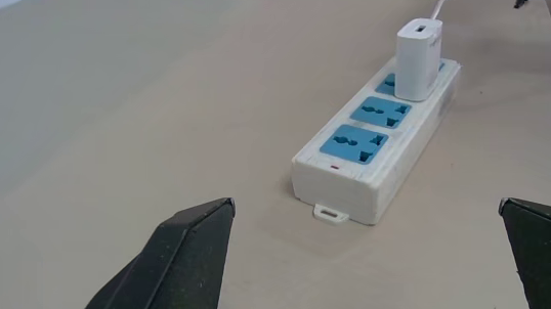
**Give me the longest visible dimension of the white charger at (420,37).**
0.057 m

**Need depth of the white charger at (420,37) from the camera.**
0.258 m

